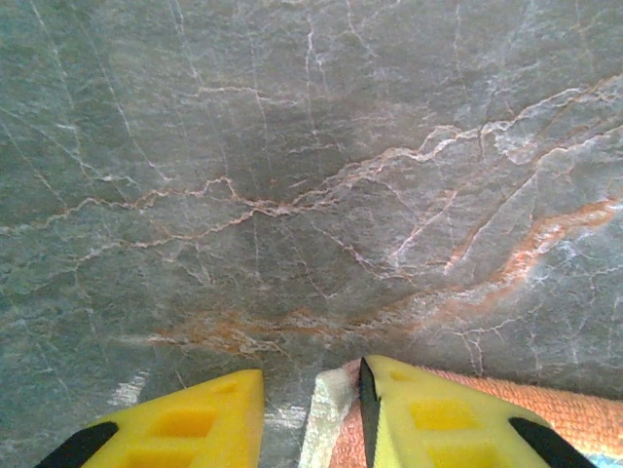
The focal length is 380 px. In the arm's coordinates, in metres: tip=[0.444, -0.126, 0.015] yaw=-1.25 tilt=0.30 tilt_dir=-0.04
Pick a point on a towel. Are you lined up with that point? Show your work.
Towel: at (589, 421)
Spot straight below the gripper: (311, 374)
Error right in the image ≈ 0.068 m
Error up in the image ≈ -0.013 m
Image right, in the arm's axes = (cos(yaw), sin(yaw)) = (cos(-1.25), sin(-1.25)) = (0.315, -0.949)
Image up, in the arm's axes = (-sin(yaw), cos(yaw)) = (0.949, 0.315)
Move = error right × image right + error up × image up = 0.068 × (0.315, -0.949) + (-0.013) × (0.949, 0.315) = (0.009, -0.069) m
Target = tip + move = (0.444, -0.126) + (0.009, -0.069) = (0.453, -0.195) m
Distance to move = √(0.009² + (-0.069)²) = 0.070 m
Lined up (within 0.02 m)? 0.070 ≥ 0.02, so no
